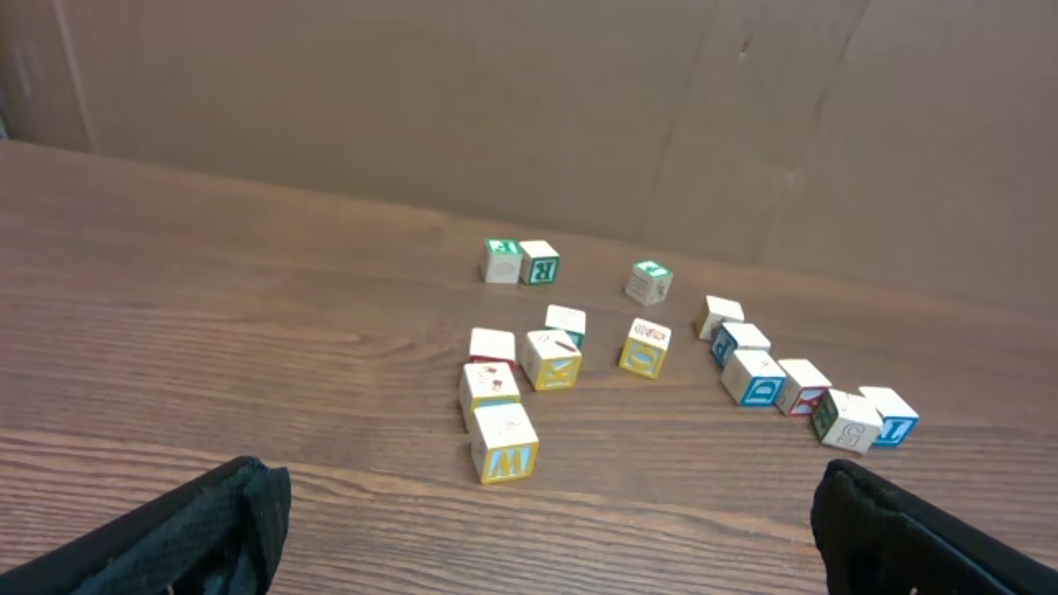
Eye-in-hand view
Question: For a 2 centimeters opening, is the pale wooden cube at column 505, row 443 narrow enough? Reply YES or NO.
Answer: NO

Question: How much is the distance from the pale wooden cube at column 505, row 443 to the blue-lettered cube at column 895, row 410 (centimeters)? A rough figure will do. Leave out the unit.
Answer: 29

Question: Find the distance between the pale wooden cube at column 505, row 443 and the camera. (Unit: centimeters) A rough figure will do. Leave out the unit.
Answer: 29

